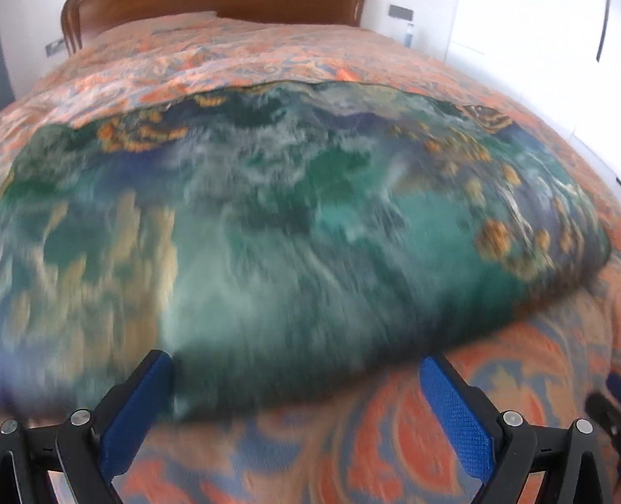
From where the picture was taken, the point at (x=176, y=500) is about 8 cm away.
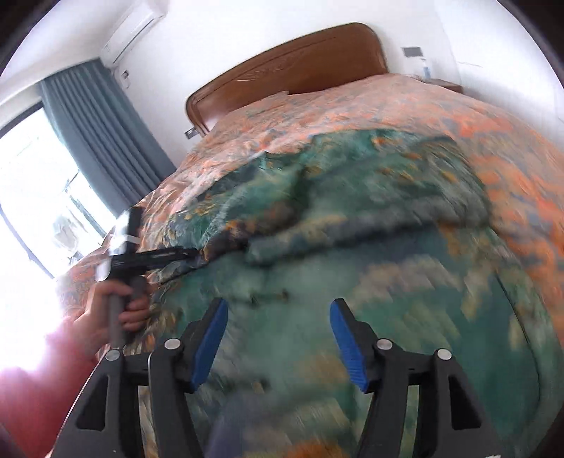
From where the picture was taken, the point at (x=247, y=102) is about 153 cm away.
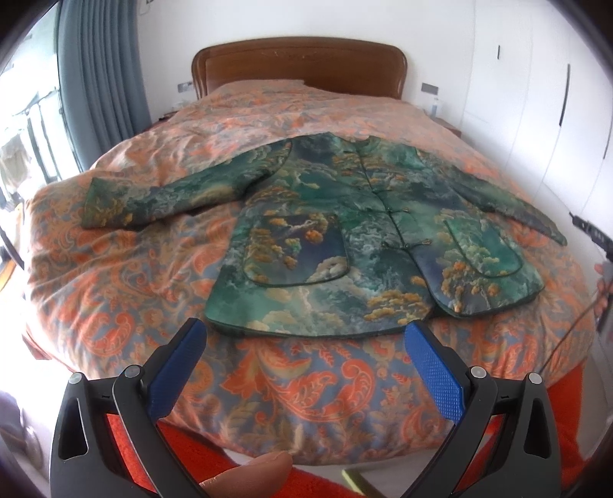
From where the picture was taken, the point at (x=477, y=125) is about 147 cm away.
